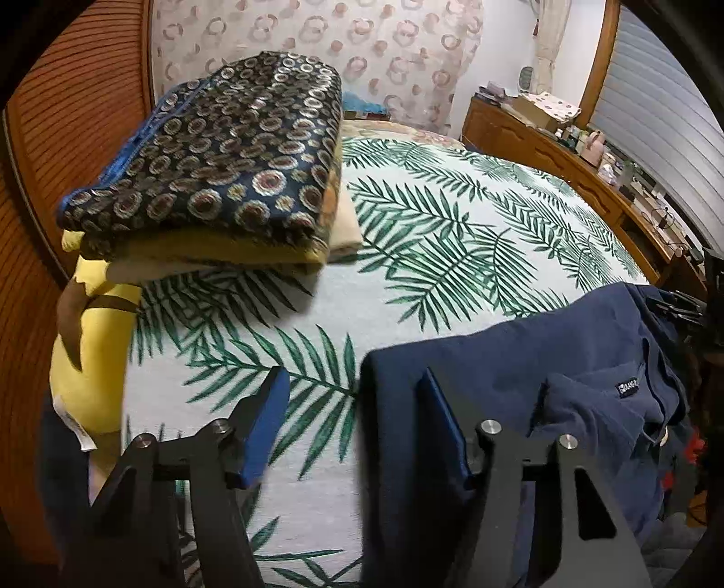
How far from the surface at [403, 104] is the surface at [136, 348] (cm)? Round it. about 217 cm
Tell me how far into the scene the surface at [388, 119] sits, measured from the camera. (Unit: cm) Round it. about 153 cm
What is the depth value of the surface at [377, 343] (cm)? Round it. about 15 cm
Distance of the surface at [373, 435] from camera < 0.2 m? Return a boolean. true
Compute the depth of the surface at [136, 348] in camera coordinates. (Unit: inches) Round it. about 5 in
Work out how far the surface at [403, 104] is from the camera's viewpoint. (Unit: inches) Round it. about 64 in
